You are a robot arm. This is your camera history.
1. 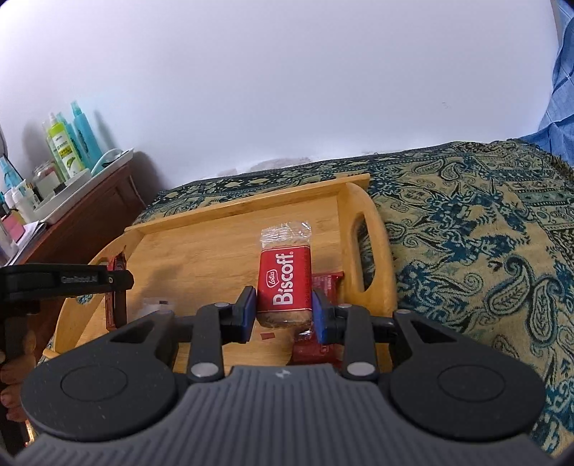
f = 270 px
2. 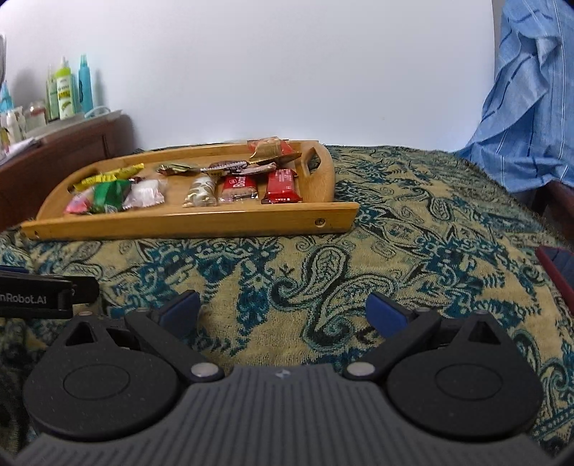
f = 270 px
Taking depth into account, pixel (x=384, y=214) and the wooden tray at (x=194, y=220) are 17.4cm apart.
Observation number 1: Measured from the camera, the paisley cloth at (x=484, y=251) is 18.8cm away.
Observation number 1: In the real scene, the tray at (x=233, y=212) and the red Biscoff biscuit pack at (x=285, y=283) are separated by 21.7cm, point to point.
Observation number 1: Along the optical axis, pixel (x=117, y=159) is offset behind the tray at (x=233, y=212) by 17.6cm.
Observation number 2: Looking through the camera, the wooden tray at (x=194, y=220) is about 20.9cm away.
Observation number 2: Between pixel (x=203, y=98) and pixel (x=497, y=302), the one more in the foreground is pixel (x=497, y=302).
